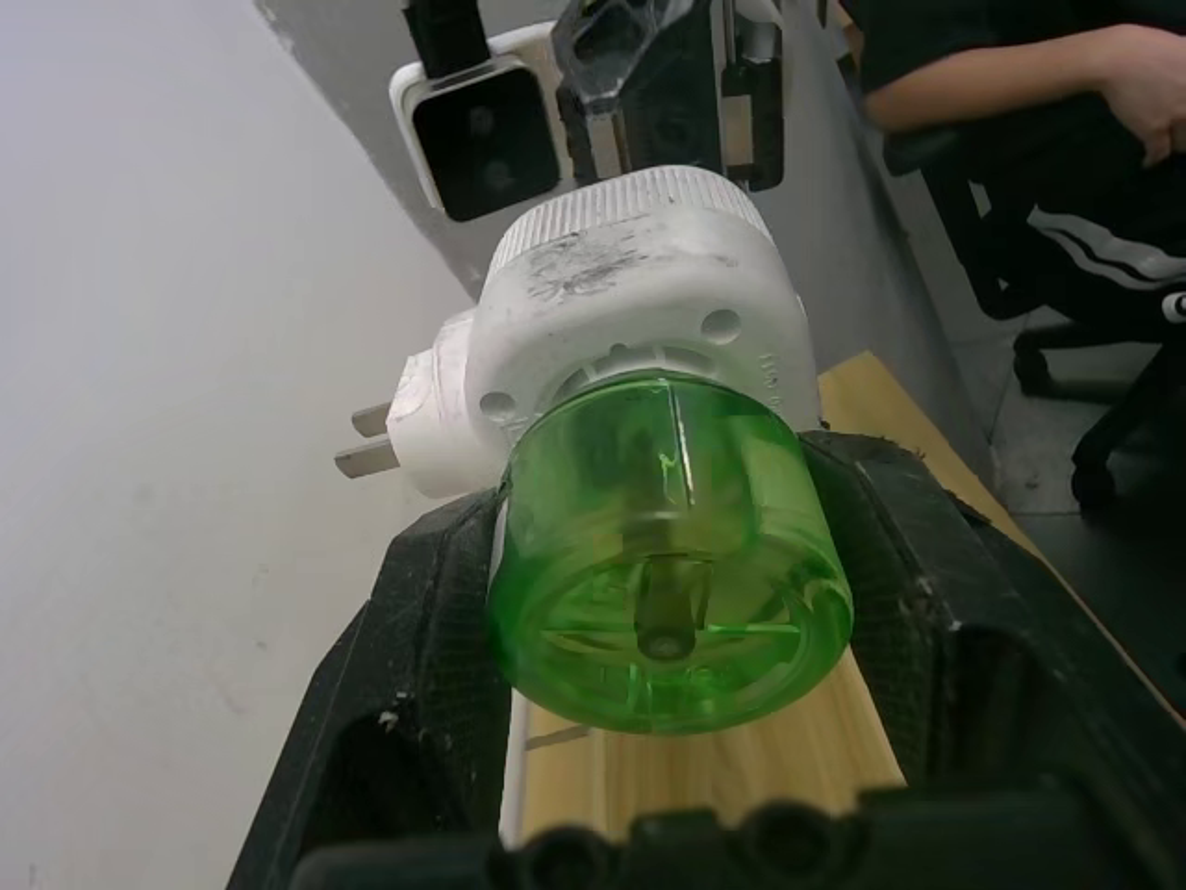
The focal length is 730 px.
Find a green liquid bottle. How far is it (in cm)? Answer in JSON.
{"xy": [669, 588], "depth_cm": 7.9}
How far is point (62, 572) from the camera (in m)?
0.30
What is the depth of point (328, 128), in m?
0.74
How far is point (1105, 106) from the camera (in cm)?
78.2
